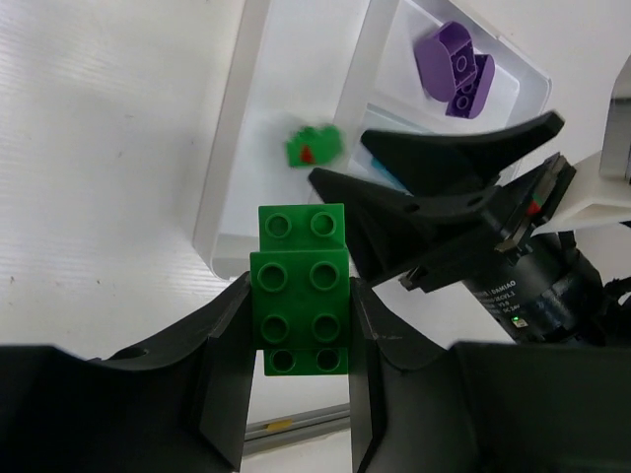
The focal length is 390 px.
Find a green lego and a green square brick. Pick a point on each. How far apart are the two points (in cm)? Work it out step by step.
Green lego: at (312, 147), depth ≈ 32.7 cm
Green square brick: at (288, 227), depth ≈ 13.9 cm
Gap in the image plane ≈ 7.4 cm
Depth gap = 32.7 − 13.9 = 18.8 cm
Total distance = √(gap in the image plane² + depth gap²) = √(7.4² + 18.8²) = 20.2 cm
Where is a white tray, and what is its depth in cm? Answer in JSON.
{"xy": [322, 68], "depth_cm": 32.3}
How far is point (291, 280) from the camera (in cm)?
12.7
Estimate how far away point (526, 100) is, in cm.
47.2
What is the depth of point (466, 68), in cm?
36.2
